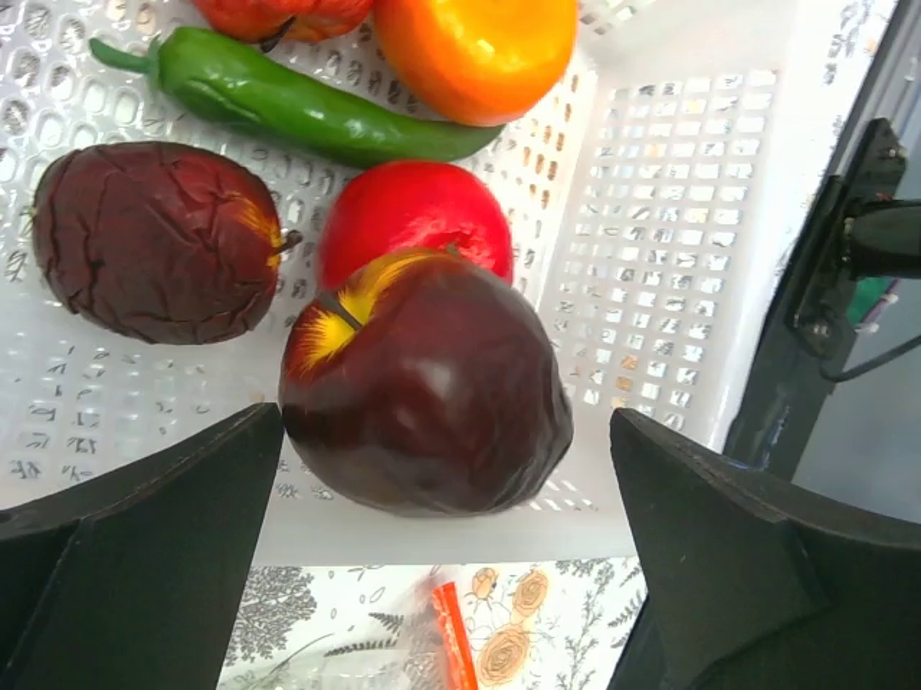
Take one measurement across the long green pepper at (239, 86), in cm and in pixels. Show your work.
Physical size ≈ 13.7 cm
Opposite edges: (93, 38), (456, 159)
Size in the image = sqrt((456 - 93)^2 + (159 - 38)^2) = 383 px
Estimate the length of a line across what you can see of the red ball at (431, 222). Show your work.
Physical size ≈ 6.9 cm
Opposite edges: (326, 224), (509, 221)
Size in the image = sqrt((509 - 326)^2 + (224 - 221)^2) = 183 px
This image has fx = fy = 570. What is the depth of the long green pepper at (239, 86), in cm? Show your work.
Depth = focal length * physical size / size in the image = 570 * 13.7 / 383 = 20.4 cm
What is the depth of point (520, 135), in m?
0.28
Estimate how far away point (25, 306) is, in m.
0.19
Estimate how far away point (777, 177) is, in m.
0.24
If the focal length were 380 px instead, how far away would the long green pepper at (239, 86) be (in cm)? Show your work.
Depth = focal length * physical size / size in the image = 380 * 13.7 / 383 = 13.6 cm
